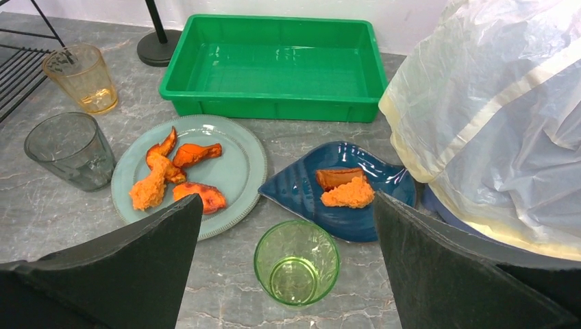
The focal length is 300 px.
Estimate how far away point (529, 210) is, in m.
0.27
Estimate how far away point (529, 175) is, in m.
0.25
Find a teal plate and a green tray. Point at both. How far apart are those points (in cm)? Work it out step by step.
Teal plate: at (235, 171), depth ≈ 44.1 cm
Green tray: at (259, 68), depth ≈ 59.9 cm
Offset across the image ≈ 20.7 cm
Depth offset = 59.9 - 44.1 = 15.8 cm
Straight-line distance = sqrt(offset across the image^2 + depth offset^2) = sqrt(20.7^2 + 15.8^2) = 26.0 cm
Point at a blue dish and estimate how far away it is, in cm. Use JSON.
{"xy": [291, 188], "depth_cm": 41.7}
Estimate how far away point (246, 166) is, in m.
0.44
